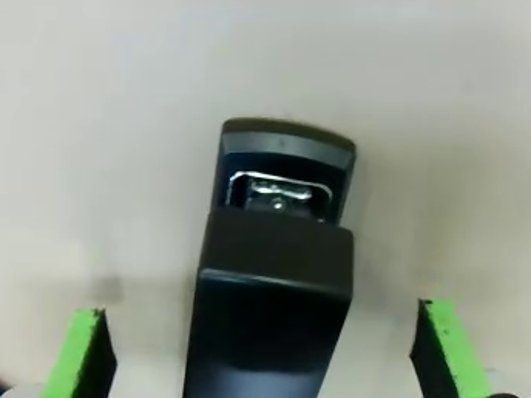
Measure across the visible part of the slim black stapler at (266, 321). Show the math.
Real size ≈ 3.1 cm
Edges: (191, 312), (340, 331)
Apparent size = √((340 − 191)² + (331 − 312)²) = 150 px
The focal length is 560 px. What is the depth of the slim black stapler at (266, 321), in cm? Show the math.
Depth = focal length × real size / apparent size = 560 × 3.1 / 150 = 11.6 cm
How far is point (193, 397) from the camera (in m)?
0.125
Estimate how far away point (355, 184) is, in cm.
14.0
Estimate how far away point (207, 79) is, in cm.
13.3
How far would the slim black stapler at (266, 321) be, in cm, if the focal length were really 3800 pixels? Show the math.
Depth = focal length × real size / apparent size = 3800 × 3.1 / 150 = 78.5 cm
